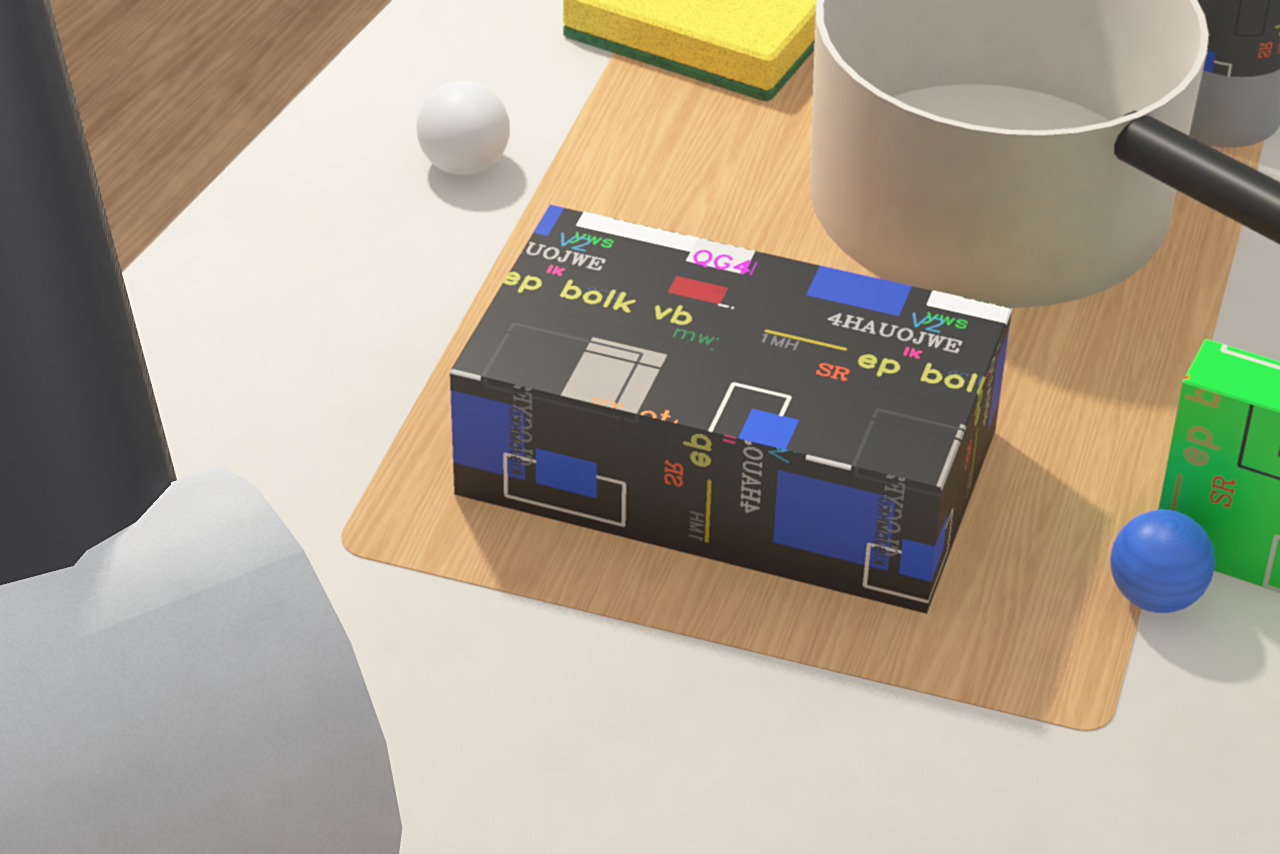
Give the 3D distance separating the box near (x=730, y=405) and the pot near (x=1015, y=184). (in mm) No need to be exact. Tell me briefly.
186 mm or so.
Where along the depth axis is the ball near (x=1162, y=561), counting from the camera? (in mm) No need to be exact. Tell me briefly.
Looks like 1087 mm.
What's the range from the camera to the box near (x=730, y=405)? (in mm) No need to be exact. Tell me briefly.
I'd estimate 1098 mm.
